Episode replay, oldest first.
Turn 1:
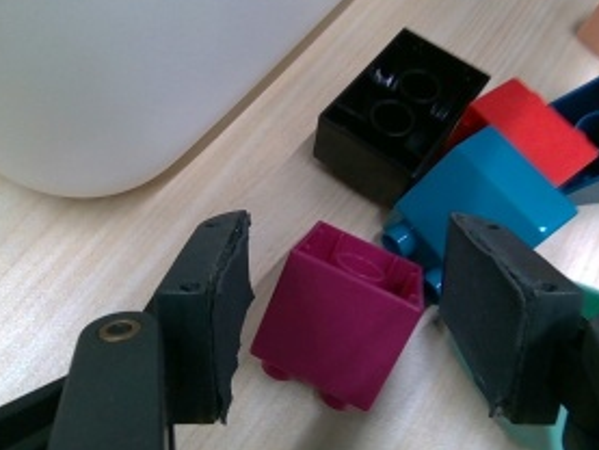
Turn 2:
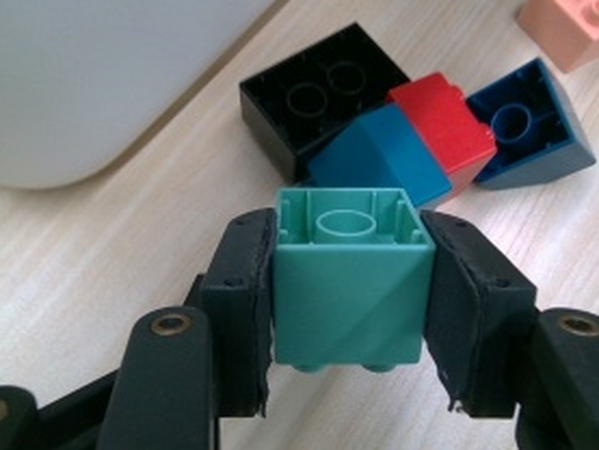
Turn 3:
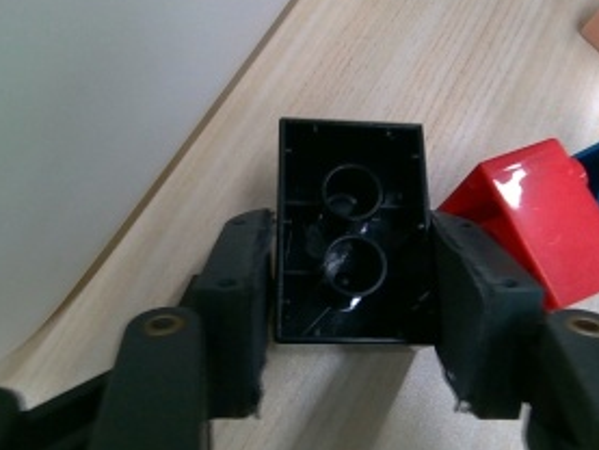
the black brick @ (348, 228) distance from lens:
3.6in
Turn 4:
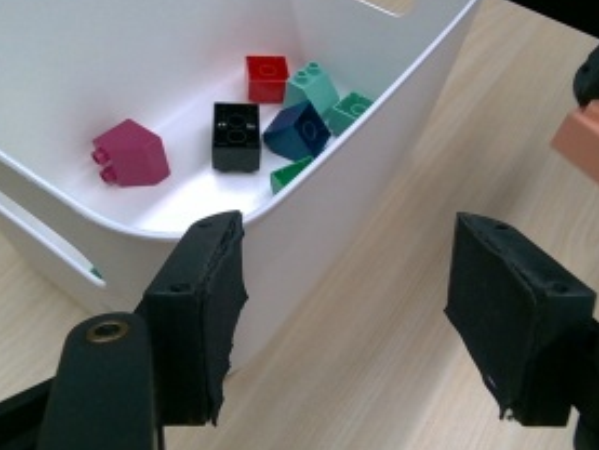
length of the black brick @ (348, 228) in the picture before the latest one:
1.7in
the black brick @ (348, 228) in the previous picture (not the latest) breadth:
1.2in
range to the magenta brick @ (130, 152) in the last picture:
11.3in
